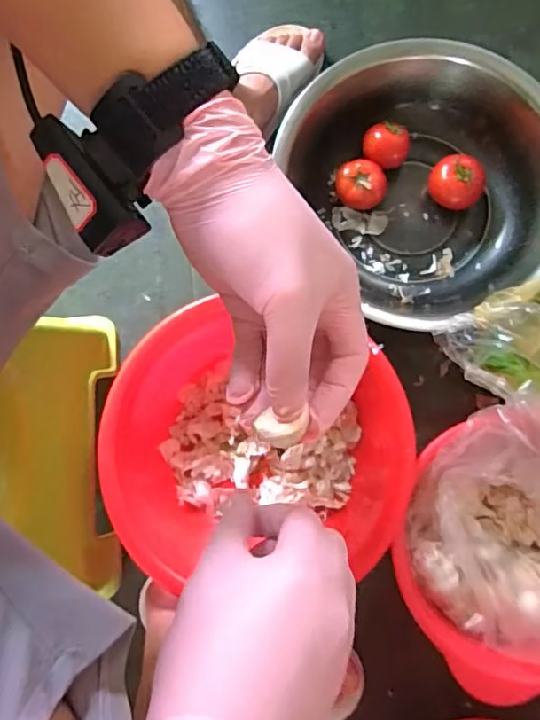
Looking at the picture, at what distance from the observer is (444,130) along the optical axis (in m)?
0.744

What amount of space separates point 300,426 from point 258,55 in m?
0.655

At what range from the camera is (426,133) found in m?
0.750

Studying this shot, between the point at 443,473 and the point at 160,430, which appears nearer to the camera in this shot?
the point at 443,473

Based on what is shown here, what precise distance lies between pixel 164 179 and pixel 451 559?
558 millimetres

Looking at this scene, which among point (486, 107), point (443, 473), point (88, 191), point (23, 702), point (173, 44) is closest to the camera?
point (173, 44)

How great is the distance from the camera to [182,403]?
0.747 metres

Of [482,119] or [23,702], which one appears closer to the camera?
[23,702]

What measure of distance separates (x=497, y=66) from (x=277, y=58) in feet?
0.959

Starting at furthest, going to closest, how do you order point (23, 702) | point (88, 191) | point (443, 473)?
point (443, 473)
point (23, 702)
point (88, 191)

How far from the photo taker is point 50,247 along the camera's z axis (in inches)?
16.14

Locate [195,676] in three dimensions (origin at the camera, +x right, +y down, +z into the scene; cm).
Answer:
(-3.0, 12.4, 23.9)

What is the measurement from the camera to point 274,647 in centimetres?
24.5

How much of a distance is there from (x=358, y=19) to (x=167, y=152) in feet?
2.338

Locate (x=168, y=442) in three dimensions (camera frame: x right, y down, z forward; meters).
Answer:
(-0.133, 0.103, 0.742)

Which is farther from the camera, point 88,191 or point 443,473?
point 443,473

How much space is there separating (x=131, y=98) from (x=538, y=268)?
0.548m

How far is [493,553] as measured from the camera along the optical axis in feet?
2.165

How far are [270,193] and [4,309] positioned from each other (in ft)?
0.878

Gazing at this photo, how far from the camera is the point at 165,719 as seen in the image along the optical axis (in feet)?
0.755

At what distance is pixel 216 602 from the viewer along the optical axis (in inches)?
10.27

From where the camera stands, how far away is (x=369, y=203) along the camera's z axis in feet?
2.389

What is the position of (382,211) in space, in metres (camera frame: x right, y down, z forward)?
(0.158, -0.211, 0.749)
